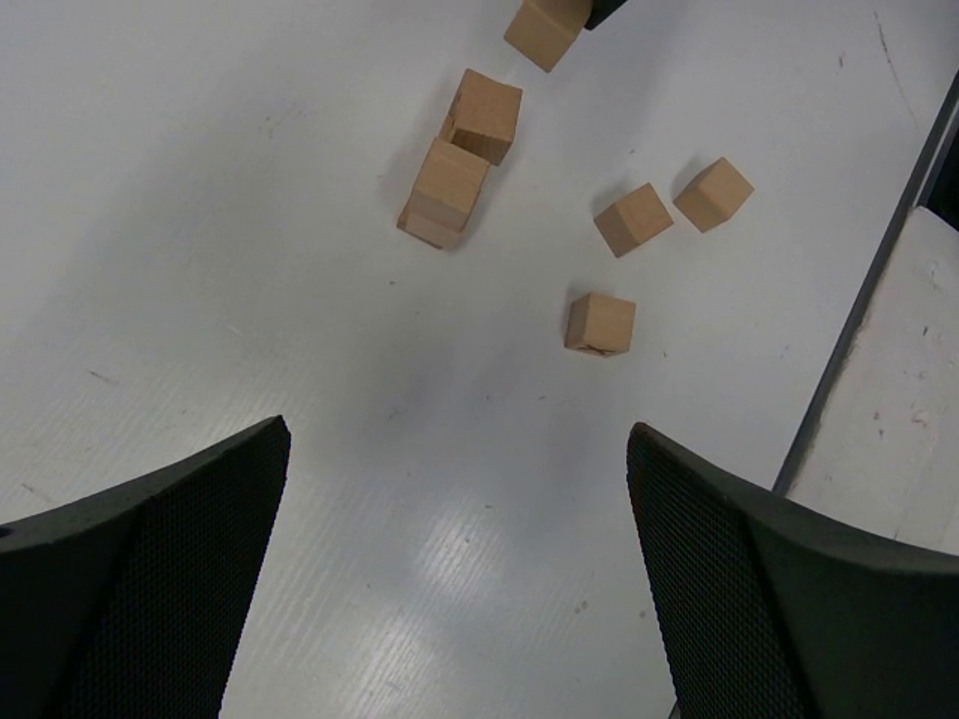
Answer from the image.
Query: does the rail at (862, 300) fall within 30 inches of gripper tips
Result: Yes.
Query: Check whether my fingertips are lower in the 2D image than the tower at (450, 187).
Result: Yes.
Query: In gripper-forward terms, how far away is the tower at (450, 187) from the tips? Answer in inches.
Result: Approx. 6.3 inches.
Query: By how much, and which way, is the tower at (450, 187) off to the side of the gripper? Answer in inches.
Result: Left by 0.4 inches.
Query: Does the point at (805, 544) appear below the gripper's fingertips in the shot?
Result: Yes.
